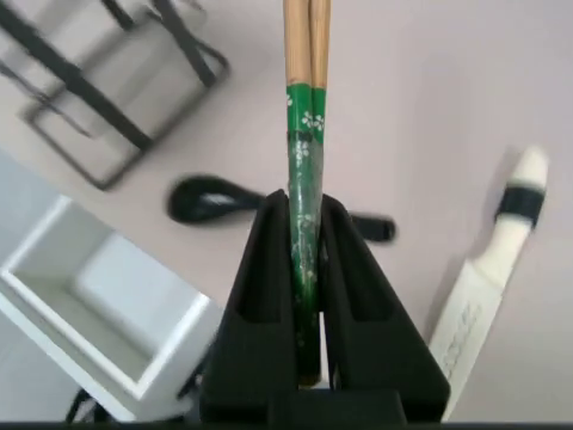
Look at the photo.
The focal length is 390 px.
(1) What is the distance between the camera and the white drawer at (90, 303)? Tell me briefly.
Solution: Estimated at 713 mm.
(2) Calculate the distance from the spot at pixel (560, 66) to the white drawer at (90, 303). Tell me briefly.
Solution: About 767 mm apart.
(3) Compute the depth of the spot at pixel (413, 179) in camera coordinates. Tell me briefly.
Solution: Depth: 279 mm.
(4) How far is it from the black spoon at (216, 198) over to the white knife at (487, 286)? Answer in a sentence.
Solution: I get 181 mm.
